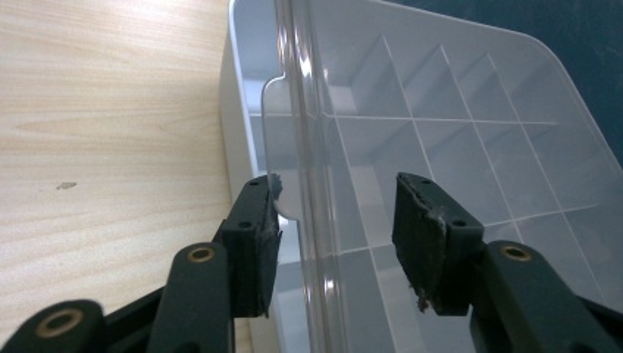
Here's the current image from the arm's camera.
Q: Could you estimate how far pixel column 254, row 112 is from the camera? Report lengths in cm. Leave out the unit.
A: 23.6
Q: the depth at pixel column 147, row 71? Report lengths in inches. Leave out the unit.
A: 8.6
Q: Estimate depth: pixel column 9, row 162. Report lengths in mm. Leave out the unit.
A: 169
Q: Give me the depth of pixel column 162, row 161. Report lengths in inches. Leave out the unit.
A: 7.9
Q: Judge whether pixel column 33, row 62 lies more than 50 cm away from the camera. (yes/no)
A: no
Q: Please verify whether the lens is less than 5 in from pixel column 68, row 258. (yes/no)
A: no
